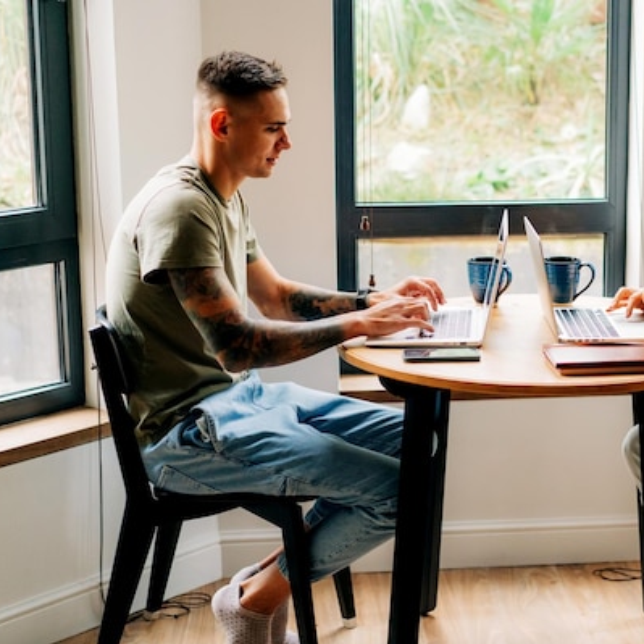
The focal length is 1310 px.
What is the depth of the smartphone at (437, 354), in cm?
247.3
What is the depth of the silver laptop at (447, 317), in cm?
267.8
